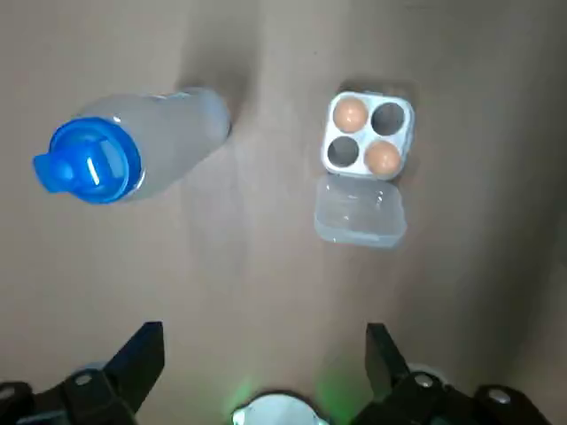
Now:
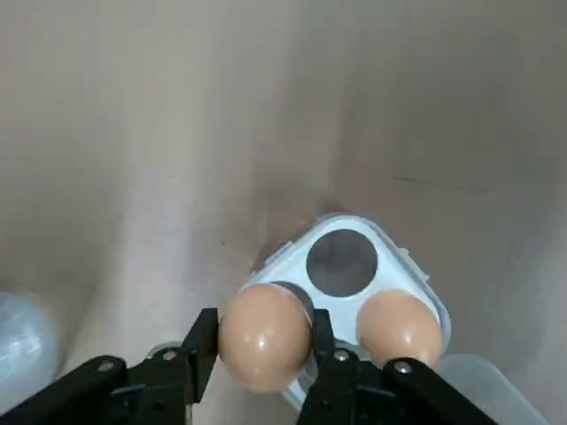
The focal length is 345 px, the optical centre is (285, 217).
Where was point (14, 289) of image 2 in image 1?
[204, 86]
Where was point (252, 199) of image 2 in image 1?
[330, 24]
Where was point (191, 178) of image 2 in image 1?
[297, 13]
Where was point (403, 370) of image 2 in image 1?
on the gripper
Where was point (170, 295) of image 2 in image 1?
[286, 83]
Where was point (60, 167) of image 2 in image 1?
[226, 12]
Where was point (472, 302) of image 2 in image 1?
[448, 77]
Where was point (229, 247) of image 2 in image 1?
[318, 53]
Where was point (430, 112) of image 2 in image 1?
out of view
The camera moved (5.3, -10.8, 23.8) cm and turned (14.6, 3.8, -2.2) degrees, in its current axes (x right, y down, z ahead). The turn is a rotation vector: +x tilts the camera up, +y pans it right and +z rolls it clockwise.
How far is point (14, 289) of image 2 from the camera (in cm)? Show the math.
In image 1: (204, 86)
Lens distortion: small
Without the rotation = (204, 86) rotated by (-14.6, -3.8, 2.2) degrees = (188, 175)
Shift in x = 188 - 14 = 174 px
Pixels from centre = 188 - 285 = -97 px
Depth = (focal length * move right - pixels from centre * move ahead) / shift = (345 * 5.3 - (-97) * 23.8) / 174 = (1828.5 - (-2308.6)) / 174 = 4137.1 / 174 = 23.8 cm
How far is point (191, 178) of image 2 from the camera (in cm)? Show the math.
In image 1: (297, 13)
Lens distortion: small
Without the rotation = (297, 13) rotated by (-14.6, -3.8, 2.2) degrees = (279, 118)
Shift in x = 279 - 191 = 88 px
Pixels from centre = 279 - 285 = -6 px
Depth = (focal length * move right - pixels from centre * move ahead) / shift = (345 * 5.3 - (-6) * 23.8) / 88 = (1828.5 - (-142.8)) / 88 = 1971.3 / 88 = 22.4 cm
